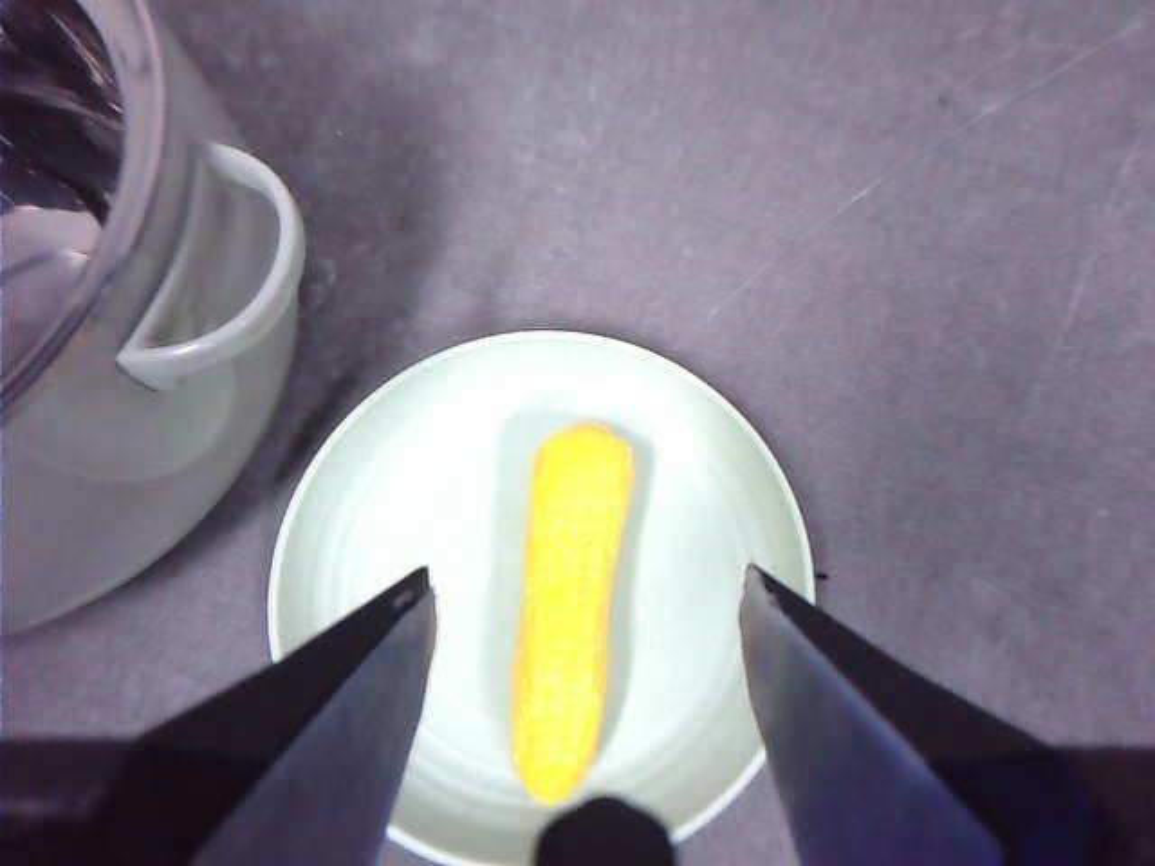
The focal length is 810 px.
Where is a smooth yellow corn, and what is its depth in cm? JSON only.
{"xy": [583, 469], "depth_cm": 30.1}
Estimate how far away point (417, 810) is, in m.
0.29
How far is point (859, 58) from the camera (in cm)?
41.4
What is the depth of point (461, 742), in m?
0.31
